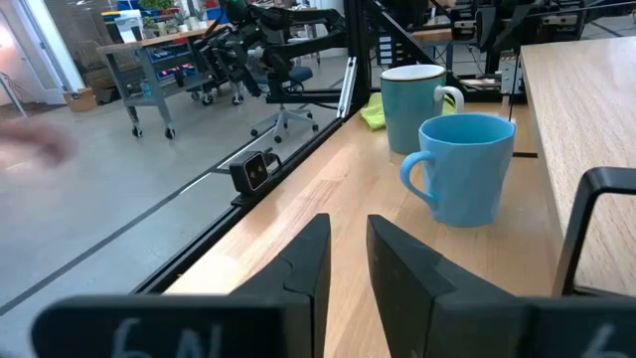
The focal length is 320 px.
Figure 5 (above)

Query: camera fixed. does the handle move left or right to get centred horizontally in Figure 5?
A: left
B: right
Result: A: left
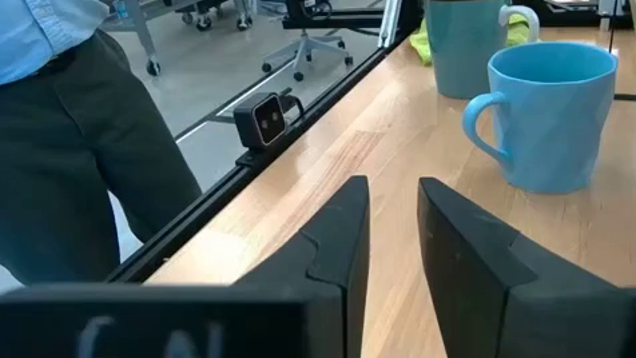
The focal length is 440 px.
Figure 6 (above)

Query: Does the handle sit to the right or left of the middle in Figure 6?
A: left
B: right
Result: B: right
